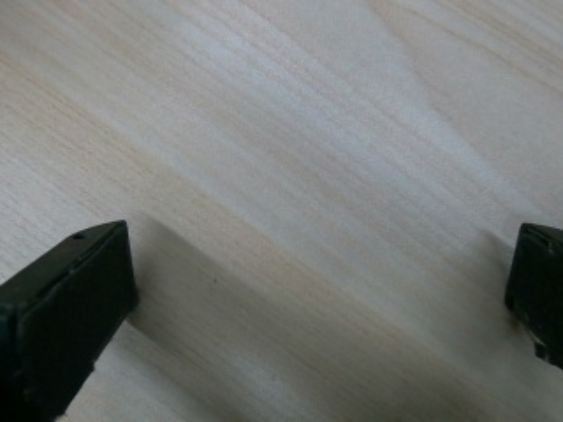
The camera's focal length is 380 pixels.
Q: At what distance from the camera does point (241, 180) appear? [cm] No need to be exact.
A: Approx. 10 cm
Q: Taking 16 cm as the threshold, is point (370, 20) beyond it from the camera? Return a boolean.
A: False
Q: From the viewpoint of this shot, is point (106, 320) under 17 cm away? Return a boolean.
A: True
